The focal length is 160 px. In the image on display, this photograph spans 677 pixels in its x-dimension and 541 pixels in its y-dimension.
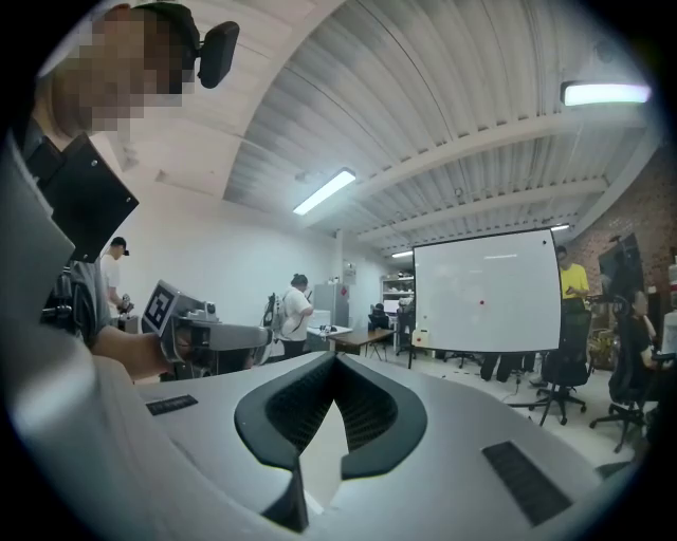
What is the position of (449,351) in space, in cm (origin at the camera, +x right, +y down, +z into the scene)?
(93.0, 69.8, 105.4)

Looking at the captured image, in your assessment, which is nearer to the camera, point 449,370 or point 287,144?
point 287,144

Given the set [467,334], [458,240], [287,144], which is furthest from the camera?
[287,144]

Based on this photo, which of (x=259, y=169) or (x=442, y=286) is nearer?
(x=442, y=286)

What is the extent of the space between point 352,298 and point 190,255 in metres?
3.52

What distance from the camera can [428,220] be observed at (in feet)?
10.04

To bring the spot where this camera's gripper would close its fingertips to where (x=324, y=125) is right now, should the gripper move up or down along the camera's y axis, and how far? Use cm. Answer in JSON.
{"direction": "up", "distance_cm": 161.1}

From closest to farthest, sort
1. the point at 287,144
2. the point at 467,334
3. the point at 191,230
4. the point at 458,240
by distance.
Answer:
the point at 467,334 → the point at 458,240 → the point at 287,144 → the point at 191,230

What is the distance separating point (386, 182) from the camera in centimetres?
205.0

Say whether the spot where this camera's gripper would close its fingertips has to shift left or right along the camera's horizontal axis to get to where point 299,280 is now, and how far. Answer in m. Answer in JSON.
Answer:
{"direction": "left", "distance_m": 0.424}

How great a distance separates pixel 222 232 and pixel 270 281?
3.875 ft

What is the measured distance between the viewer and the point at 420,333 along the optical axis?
1.19m

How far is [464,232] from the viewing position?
3.71 metres

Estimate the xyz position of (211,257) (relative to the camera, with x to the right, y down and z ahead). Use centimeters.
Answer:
(-194.4, -13.6, 215.0)

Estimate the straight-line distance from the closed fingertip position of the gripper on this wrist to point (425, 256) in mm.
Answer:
1502

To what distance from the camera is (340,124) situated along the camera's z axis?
141.2 cm

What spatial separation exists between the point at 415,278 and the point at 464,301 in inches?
18.49

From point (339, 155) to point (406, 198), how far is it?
149.2 cm

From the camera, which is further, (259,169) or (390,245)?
(390,245)

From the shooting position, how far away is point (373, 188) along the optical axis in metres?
2.24

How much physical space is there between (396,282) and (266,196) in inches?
171.98

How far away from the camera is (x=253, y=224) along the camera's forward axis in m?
2.72

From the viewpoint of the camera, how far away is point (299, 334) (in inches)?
70.03

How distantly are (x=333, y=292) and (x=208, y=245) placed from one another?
233.8cm

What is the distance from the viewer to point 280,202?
2.96 meters

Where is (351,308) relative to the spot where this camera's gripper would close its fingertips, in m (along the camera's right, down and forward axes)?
(0.431, 1.017, 3.873)

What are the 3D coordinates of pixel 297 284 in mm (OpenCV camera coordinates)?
(-455, 230, 1923)
